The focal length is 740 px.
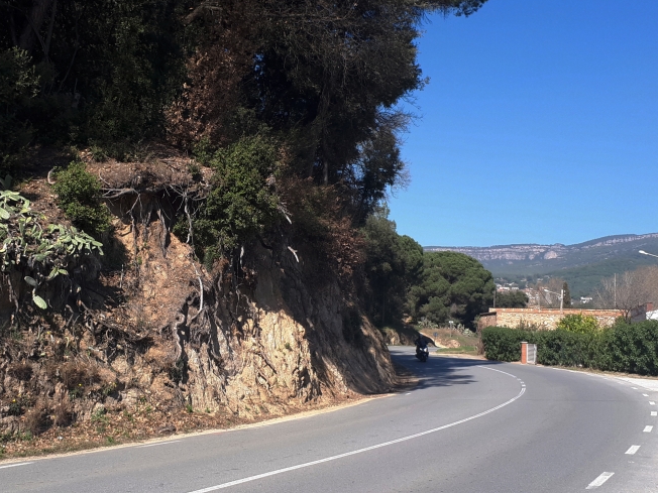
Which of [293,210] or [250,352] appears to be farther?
[293,210]

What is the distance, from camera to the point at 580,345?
41.1 meters

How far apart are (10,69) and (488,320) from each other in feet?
199

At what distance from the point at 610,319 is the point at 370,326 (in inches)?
1482

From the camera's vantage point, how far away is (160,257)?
653 inches

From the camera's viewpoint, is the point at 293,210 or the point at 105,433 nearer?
the point at 105,433

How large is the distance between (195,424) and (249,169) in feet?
20.7

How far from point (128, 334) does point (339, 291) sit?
13.3 m

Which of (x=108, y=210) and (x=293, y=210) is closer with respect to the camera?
(x=108, y=210)

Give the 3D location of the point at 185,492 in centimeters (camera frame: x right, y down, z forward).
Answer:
(-159, 271, 815)

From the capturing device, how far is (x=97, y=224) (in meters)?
14.6

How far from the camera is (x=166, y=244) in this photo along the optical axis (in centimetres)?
1692

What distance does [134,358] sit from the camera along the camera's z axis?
14.4 meters

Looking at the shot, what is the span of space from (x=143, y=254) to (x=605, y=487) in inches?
423

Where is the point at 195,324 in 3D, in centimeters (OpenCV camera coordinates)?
(-293, 170, 1612)

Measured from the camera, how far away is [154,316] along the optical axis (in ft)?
50.2

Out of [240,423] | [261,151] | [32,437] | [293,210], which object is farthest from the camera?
[293,210]

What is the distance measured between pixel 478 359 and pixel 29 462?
43392 millimetres

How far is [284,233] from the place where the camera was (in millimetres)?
22105

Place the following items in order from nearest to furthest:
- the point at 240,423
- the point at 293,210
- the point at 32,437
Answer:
the point at 32,437 → the point at 240,423 → the point at 293,210

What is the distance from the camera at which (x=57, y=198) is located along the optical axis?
1476 centimetres

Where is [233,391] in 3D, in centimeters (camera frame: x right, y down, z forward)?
(-210, 320, 1628)

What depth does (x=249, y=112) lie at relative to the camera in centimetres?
2174
